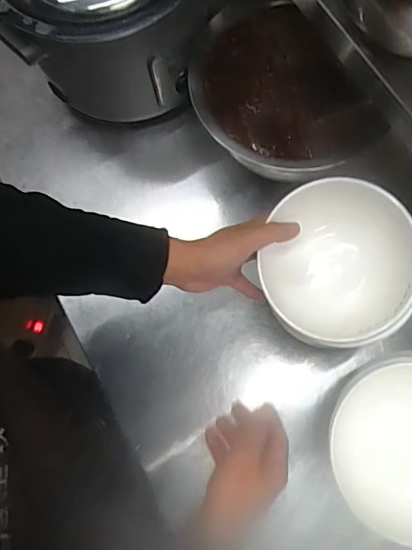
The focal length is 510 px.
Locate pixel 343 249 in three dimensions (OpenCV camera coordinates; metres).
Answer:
(0.155, -0.029, 0.559)

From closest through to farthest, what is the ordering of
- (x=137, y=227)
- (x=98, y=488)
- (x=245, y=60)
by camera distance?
(x=98, y=488) < (x=137, y=227) < (x=245, y=60)

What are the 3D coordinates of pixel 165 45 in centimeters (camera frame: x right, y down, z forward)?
(-5.6, -31.9, 69.9)

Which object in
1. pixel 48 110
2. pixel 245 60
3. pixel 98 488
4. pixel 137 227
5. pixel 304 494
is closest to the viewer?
pixel 98 488

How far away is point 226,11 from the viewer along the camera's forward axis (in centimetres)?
75.4

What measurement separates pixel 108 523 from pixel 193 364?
28.0 centimetres

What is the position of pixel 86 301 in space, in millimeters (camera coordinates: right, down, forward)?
(-173, 38, 759)

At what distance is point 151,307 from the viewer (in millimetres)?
751

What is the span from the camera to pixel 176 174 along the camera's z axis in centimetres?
79.6

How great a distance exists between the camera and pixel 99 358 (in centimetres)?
74.9

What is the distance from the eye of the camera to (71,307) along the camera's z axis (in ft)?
2.488

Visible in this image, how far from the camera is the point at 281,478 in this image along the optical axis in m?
0.503

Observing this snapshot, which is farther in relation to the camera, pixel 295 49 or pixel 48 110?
pixel 48 110

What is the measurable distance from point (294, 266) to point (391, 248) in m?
0.109

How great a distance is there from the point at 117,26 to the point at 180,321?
39.4 cm

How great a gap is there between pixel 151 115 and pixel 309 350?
424 mm

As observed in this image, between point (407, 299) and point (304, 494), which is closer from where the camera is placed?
point (407, 299)

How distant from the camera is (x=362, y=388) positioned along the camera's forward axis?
52.6 cm

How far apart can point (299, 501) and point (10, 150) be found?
0.682m

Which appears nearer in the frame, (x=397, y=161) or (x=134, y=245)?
(x=134, y=245)

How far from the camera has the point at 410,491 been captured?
1.666 ft

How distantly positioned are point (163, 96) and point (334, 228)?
0.354 m

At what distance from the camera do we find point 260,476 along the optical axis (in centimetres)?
48.3
